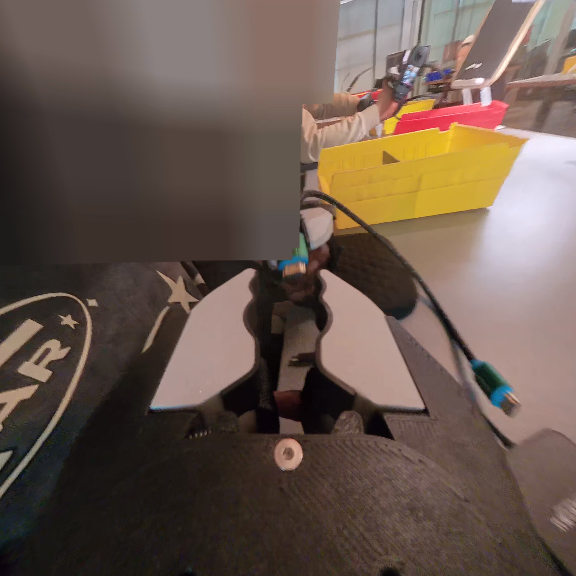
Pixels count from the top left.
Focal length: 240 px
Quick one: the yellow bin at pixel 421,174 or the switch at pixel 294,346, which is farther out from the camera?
the yellow bin

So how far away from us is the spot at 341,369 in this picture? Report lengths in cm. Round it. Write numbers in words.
seven centimetres

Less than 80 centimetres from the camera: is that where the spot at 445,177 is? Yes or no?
yes

